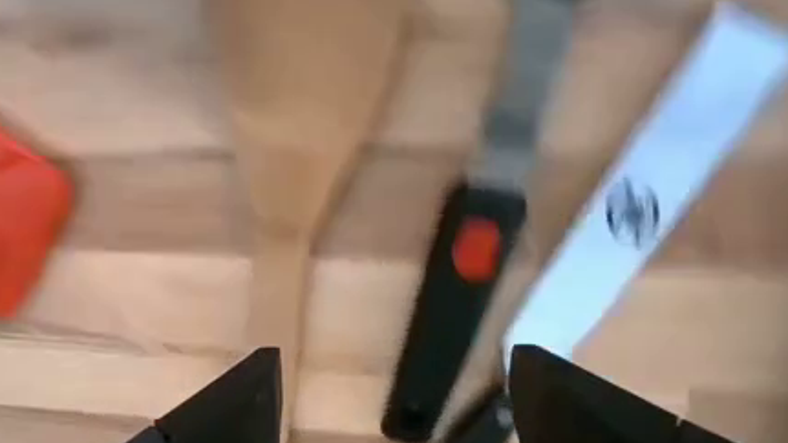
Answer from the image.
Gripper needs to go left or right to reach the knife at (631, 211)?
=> right
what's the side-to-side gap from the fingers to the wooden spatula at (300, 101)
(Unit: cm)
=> 2.7 centimetres to the left
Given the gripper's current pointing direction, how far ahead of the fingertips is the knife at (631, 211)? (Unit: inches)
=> 3.9 inches
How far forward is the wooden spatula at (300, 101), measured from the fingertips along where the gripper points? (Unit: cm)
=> 10.9 centimetres
